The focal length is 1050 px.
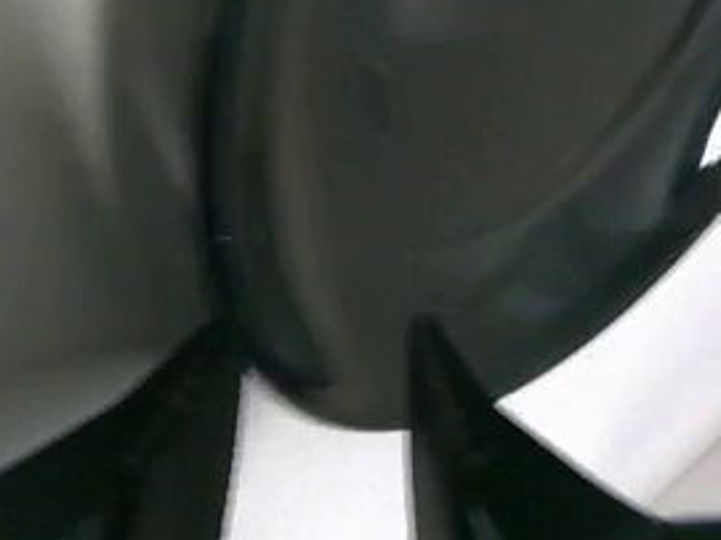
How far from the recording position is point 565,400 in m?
0.259

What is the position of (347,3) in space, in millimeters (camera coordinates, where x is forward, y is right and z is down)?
(127, -2, -33)

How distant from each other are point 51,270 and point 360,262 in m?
0.052

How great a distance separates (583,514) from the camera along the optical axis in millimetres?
80

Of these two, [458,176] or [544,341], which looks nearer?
[458,176]

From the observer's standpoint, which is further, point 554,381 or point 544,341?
point 554,381

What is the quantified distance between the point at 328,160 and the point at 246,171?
1.4 centimetres

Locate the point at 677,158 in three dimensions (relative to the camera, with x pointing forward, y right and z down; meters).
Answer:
(0.207, 0.063, -0.022)

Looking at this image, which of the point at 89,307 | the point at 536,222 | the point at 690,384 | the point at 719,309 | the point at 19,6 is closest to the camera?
the point at 19,6

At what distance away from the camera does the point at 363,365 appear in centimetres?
17.4

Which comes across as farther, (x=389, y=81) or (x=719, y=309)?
(x=719, y=309)

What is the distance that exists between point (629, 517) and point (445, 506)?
1.4 cm

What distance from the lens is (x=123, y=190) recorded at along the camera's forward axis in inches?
4.78

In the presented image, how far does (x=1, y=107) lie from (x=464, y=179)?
3.15 inches

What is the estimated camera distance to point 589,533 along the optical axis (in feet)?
0.249

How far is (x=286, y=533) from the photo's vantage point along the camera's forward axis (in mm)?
197

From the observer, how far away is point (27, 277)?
11.8cm

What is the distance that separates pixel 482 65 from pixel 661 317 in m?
0.143

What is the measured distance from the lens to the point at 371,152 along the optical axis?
14.5 centimetres

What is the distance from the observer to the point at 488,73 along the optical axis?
0.503 ft

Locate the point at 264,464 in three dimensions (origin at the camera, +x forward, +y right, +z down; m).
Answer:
(0.178, -0.016, 0.033)

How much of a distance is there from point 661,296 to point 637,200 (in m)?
0.067

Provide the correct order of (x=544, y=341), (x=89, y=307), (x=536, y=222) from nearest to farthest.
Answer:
(x=89, y=307) < (x=536, y=222) < (x=544, y=341)
